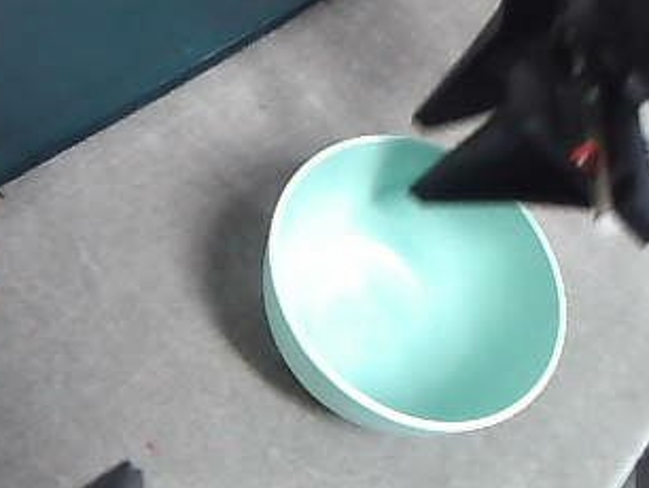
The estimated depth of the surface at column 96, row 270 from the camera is 0.368 metres.
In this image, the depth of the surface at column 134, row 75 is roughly 0.411 metres.
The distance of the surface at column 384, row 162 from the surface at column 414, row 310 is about 0.067 metres.
